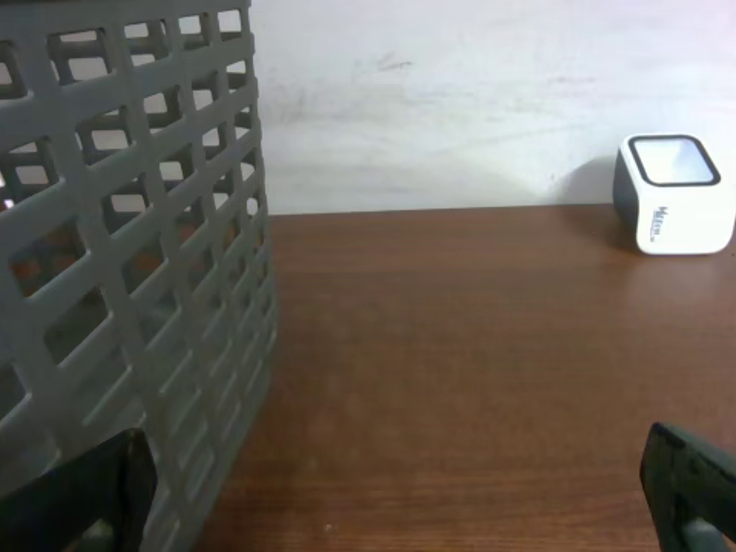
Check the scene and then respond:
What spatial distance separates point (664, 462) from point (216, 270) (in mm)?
208

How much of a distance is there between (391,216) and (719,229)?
1.119 ft

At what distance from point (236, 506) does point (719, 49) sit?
610mm

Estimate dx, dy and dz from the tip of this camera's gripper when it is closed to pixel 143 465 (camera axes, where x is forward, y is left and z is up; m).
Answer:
(0.000, 0.048, -0.001)

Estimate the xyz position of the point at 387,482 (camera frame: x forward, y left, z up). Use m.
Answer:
(0.283, -0.011, -0.118)

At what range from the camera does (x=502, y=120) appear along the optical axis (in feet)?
1.82

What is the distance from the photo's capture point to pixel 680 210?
44.9 cm

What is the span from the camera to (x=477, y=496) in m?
0.27

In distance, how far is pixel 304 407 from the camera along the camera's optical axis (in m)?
0.34

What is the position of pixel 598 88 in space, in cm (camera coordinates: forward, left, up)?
(52.6, -25.3, 20.6)

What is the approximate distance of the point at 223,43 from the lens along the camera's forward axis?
228 millimetres

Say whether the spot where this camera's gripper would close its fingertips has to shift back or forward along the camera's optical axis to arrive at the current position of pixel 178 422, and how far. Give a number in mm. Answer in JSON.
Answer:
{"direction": "forward", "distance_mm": 123}

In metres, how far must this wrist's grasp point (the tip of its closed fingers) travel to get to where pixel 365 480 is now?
0.21

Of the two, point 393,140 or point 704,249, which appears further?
point 393,140

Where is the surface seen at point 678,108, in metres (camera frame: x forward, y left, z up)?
(0.527, -0.345, 0.187)

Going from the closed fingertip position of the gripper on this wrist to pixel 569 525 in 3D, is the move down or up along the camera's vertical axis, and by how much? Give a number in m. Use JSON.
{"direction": "down", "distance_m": 0.095}

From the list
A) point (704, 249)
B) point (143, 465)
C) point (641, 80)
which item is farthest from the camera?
point (641, 80)

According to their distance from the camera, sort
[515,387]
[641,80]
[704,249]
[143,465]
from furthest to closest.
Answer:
[641,80] → [704,249] → [515,387] → [143,465]

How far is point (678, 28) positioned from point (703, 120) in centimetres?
10.7

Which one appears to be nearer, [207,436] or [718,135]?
[207,436]

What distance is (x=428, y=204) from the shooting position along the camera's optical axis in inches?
24.46

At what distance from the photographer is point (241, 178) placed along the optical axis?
26.9 centimetres

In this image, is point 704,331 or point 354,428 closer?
point 354,428

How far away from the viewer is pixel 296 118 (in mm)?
583

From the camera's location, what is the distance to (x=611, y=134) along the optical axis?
550 millimetres

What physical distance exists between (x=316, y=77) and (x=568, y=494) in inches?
18.82

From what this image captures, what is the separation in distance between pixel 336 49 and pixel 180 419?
44.4 centimetres
